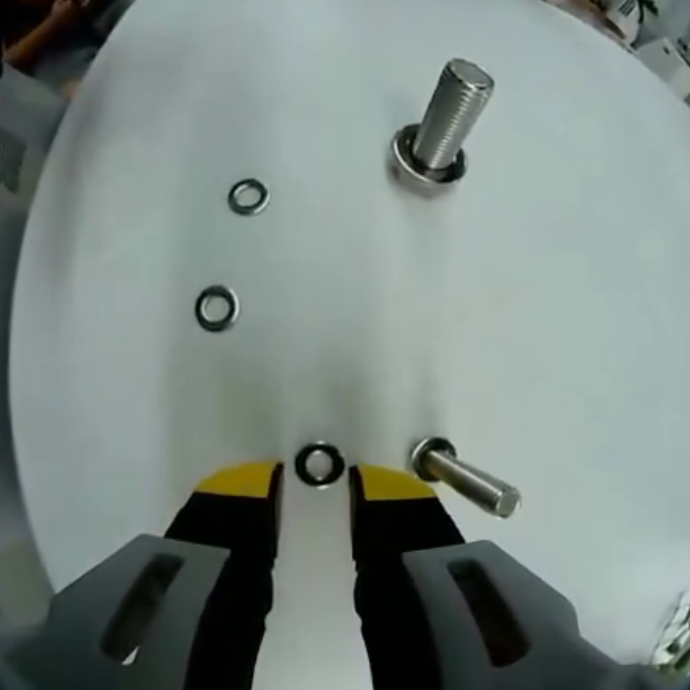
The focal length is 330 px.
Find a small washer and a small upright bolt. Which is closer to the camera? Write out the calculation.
Small washer: at (321, 463), depth ≈ 12.3 cm
Small upright bolt: at (467, 479), depth ≈ 8.4 cm
Depths: 8.4 < 12.3
Closer: small upright bolt
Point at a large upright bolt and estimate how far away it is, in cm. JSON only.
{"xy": [440, 125], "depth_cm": 10.3}
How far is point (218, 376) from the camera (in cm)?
13.1
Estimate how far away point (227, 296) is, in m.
0.136
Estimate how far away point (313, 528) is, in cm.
11.9
